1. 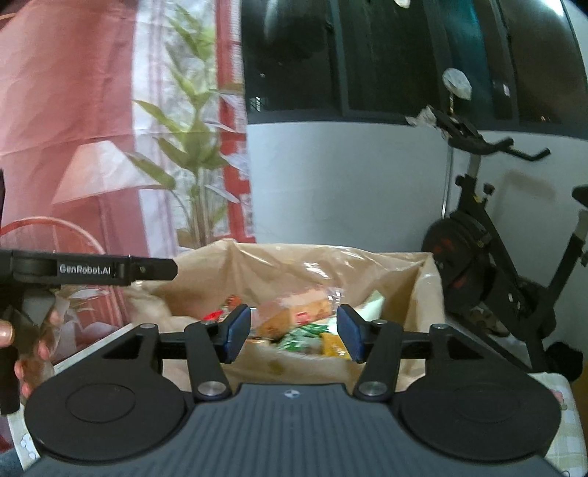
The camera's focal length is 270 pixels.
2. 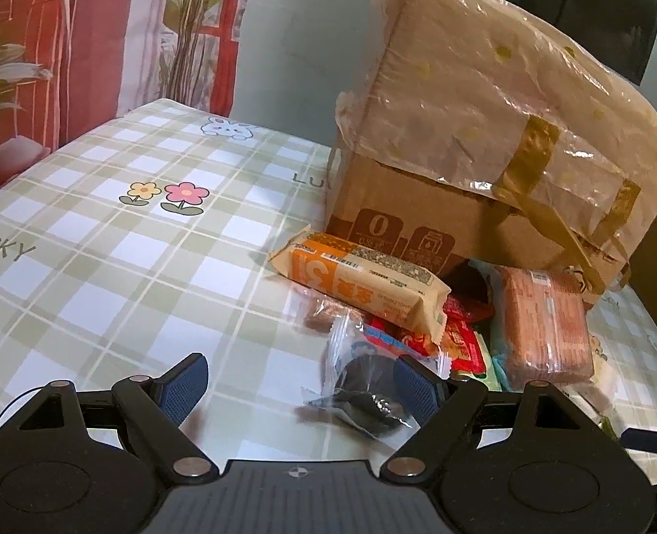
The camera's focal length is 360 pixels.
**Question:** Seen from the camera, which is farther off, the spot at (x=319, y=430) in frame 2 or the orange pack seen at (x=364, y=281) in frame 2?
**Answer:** orange pack seen at (x=364, y=281) in frame 2

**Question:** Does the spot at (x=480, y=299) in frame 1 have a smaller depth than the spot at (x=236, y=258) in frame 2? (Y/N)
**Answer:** N.

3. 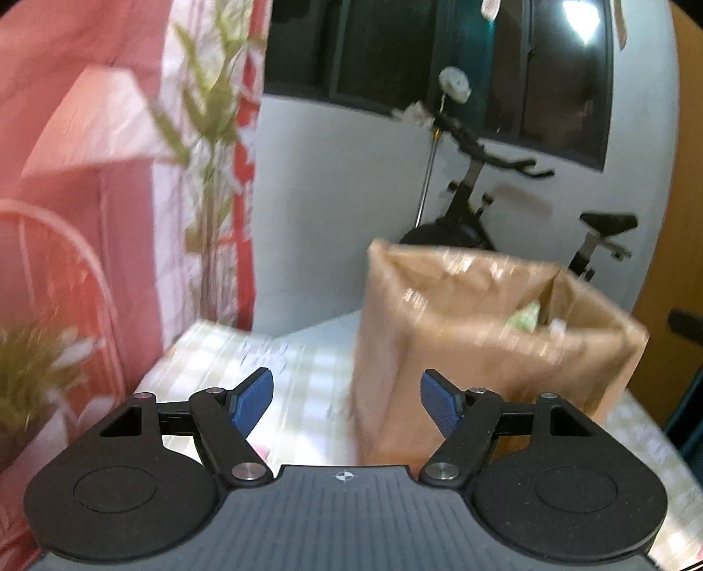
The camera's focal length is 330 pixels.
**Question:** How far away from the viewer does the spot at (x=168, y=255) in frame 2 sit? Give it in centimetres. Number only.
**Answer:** 23.7

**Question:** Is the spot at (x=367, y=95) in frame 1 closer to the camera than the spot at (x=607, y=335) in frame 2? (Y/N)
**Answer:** N.

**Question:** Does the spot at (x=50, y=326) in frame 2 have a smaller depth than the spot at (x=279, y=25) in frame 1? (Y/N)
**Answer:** Y.

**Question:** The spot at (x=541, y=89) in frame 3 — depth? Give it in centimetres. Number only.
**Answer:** 116.6

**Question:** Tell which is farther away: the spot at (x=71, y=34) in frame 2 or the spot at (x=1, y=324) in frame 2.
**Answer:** spot at (x=71, y=34) in frame 2

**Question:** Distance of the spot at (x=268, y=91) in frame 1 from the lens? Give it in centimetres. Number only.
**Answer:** 120.5

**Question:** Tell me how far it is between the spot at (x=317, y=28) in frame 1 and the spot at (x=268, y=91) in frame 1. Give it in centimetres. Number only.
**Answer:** 49.5

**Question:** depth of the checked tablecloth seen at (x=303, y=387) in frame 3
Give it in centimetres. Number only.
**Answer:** 45.9

